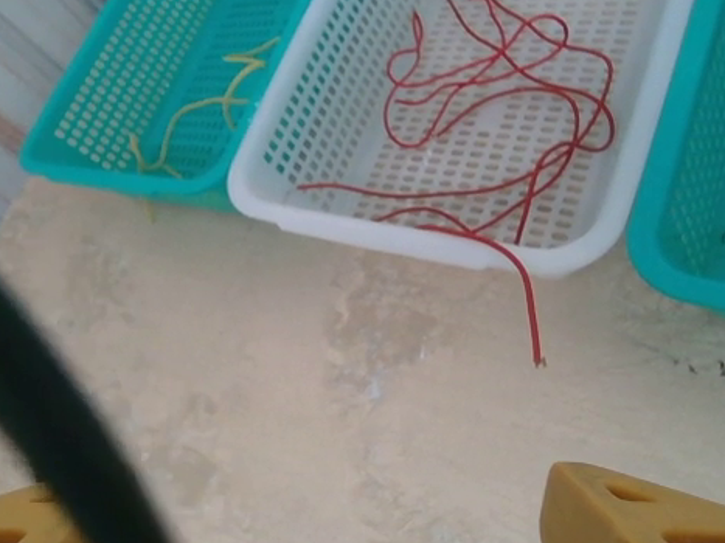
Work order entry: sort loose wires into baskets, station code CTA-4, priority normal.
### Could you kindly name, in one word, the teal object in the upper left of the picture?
Basket

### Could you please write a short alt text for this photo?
Plastic baskets sit side by side on a worn, pale surface, with thin wires in some of them.

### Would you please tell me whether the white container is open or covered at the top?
Open at the top

### How do the spot at [629, 382] and the spot at [216, 267] compare, which is closer to the camera?
the spot at [629, 382]

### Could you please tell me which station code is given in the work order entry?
The station code given is CTA-4.

### Along the viewing direction, how far away is the spot at [461, 17]?
53.7 centimeters

### Depth comparison between the table @ [356, 416] and the white basket @ [464, 249]: which is farther?
the table

